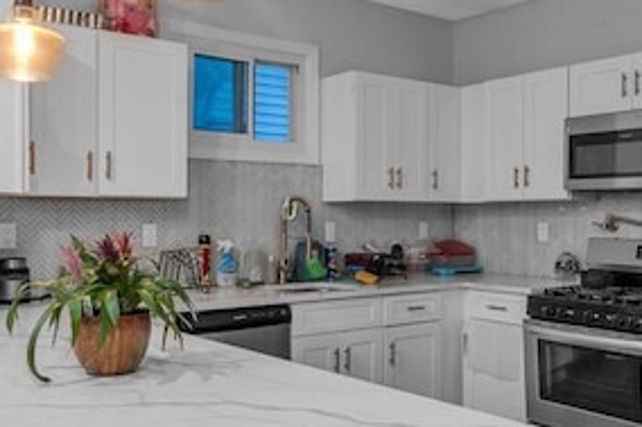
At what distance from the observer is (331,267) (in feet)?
15.0

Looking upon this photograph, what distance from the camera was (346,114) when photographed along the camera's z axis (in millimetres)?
4480

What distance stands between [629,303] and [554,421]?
2.51ft

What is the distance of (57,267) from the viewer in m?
3.58

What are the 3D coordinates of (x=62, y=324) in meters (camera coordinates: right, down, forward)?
(-0.90, 0.39, 2.55)

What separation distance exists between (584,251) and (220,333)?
7.78 ft

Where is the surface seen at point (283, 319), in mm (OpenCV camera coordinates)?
(-181, 518, 3580)

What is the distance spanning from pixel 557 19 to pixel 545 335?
2148 millimetres

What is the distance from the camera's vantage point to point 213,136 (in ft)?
13.9

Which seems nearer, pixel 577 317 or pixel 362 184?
pixel 577 317

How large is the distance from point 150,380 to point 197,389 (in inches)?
6.0

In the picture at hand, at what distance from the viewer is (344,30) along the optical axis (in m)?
4.83

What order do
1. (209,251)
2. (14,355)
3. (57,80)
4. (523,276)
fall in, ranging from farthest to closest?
(523,276) > (209,251) > (57,80) > (14,355)

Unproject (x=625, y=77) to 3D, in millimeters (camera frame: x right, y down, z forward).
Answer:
(1620, -717, 4018)

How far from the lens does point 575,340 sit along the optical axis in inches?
146

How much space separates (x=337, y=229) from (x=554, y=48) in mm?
1821

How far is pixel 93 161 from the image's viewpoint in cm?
333

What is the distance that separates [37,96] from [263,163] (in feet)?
5.08

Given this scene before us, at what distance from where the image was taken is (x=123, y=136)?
3.44 metres

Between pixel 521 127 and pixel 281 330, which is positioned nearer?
pixel 281 330

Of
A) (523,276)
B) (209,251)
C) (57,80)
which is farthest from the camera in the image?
(523,276)

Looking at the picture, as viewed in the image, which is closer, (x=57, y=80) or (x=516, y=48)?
(x=57, y=80)

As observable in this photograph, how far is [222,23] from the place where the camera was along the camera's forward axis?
13.8 feet
